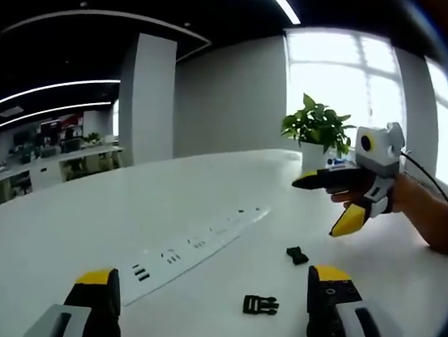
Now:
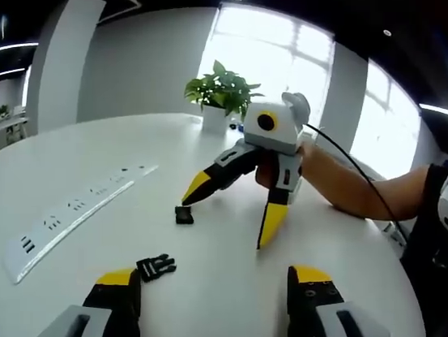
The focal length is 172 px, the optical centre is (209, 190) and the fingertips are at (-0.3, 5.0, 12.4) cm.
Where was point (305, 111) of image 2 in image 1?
[400, 139]
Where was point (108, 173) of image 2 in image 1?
[224, 213]
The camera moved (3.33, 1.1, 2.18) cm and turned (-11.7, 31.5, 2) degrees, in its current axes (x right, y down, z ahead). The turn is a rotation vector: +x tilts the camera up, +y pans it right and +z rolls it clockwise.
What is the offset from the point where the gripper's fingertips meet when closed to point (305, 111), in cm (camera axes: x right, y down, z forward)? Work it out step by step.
Same point in image 1: (400, 139)
Lens distortion: too large to triangulate
Depth ≈ 18.2 cm
Right of the camera ≈ 12.6 cm
Down from the camera ≈ -10.3 cm
Offset = (right, down, depth) - fingertips = (12.6, -10.3, 18.2) - (-0.3, 5.0, 12.4) = (12.9, -15.3, 5.8) cm
Between the fingers? no
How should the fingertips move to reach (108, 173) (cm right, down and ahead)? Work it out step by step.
Same point in image 1: (224, 213)
Lens distortion: too large to triangulate
Depth ≈ 25.2 cm
Right of the camera ≈ -16.9 cm
Down from the camera ≈ -2.9 cm
Offset = (right, down, depth) - fingertips = (-16.9, -2.9, 25.2) - (-0.3, 5.0, 12.4) = (-16.6, -7.9, 12.8) cm
Between the fingers? no
